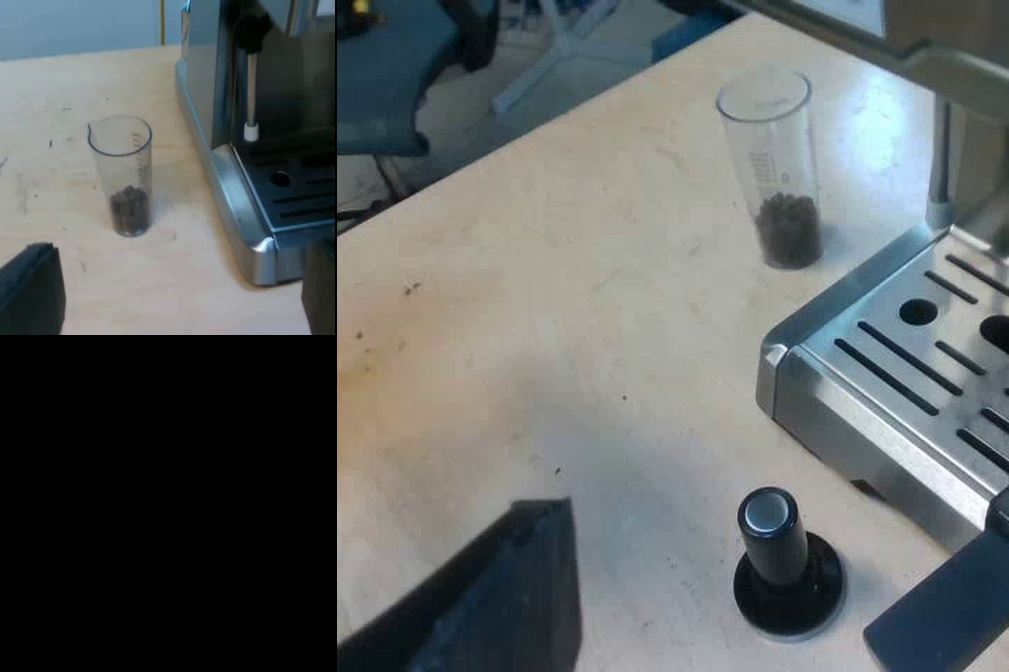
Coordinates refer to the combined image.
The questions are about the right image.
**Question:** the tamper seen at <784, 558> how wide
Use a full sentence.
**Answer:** A grasp on the tamper seen at <784, 558> requires a jaw opening of about 4.6 cm.

